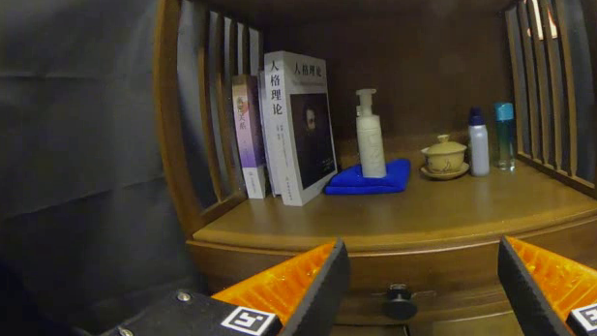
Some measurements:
How far apart are the pump bottle at column 370, row 137 and the lidded cup at column 443, row 156 in real space, point to point? Report lengths in mm.
135 millimetres
How far apart are the countertop at column 409, row 219 and the surface at column 336, row 26 in real space, point to point? Report lengths in mm.
493 millimetres
How far apart are the closed drawer at column 413, row 278 and the blue cloth at column 361, row 185 in real space, point to point? Report lengths in mm.
229 millimetres
How far apart are the surface at column 522, row 116 and the surface at column 157, row 24 in real space, point to point? Report lengths in mm.
651 millimetres
How far apart are the surface at column 346, row 46 and the surface at column 315, row 76 in real space, point to point? Report lengths in mm.
140 millimetres
How far apart are the surface at column 317, row 260 and the surface at column 248, row 25 in real space, point to point? Report lengths in mm.
587 millimetres
Please report the distance between the lens and the surface at column 315, row 76. Report lengths in mm.
561 millimetres
